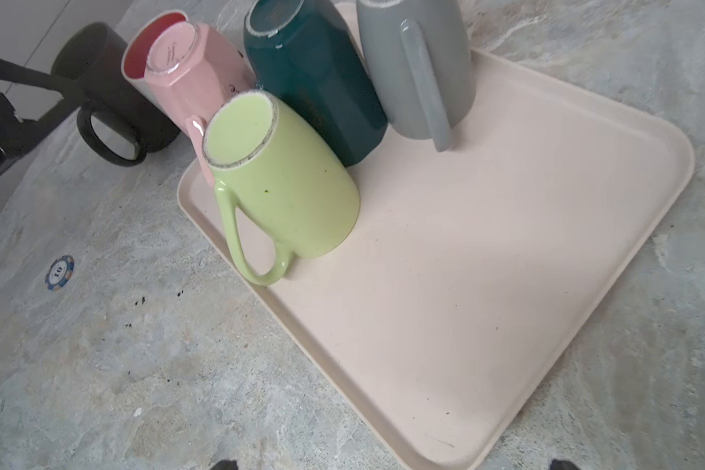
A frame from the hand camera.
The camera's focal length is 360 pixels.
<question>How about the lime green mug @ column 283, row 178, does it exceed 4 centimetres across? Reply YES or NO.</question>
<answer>YES</answer>
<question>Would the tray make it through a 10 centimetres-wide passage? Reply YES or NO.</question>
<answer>NO</answer>
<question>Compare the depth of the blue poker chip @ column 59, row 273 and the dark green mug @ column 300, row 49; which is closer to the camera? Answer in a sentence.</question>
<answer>The dark green mug is closer.</answer>
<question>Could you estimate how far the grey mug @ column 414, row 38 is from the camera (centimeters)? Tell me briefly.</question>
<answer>About 22.9 centimetres from the camera.</answer>
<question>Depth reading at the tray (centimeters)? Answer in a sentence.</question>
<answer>It's roughly 25.6 centimetres from the lens.</answer>
